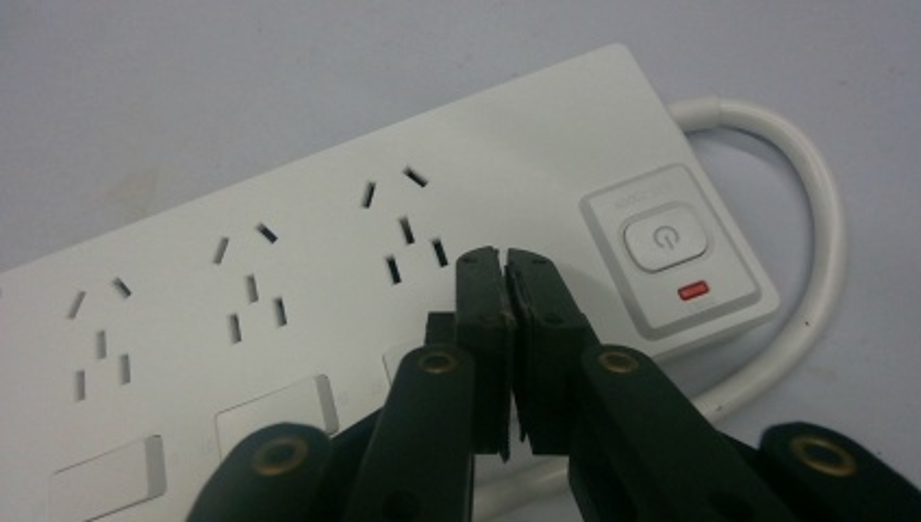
If the left and right halves of the photo were swapped, would the power button at (665, 235) end up in the right half?
a) no
b) yes
=> a) no
Which half of a mirrored copy of this photo contains the power button at (665, 235), left or right?
a) right
b) left
=> b) left
